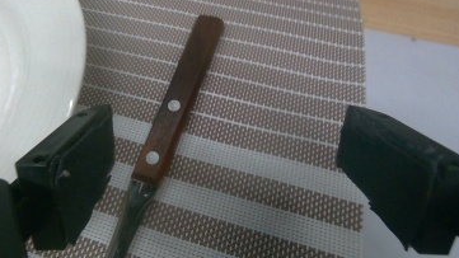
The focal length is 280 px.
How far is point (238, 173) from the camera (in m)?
0.126
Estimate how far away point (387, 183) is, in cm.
7.3
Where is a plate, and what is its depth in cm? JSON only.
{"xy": [8, 33], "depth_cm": 14.4}
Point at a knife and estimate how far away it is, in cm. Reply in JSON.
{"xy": [158, 151], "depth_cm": 12.3}
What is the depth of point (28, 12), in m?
0.137
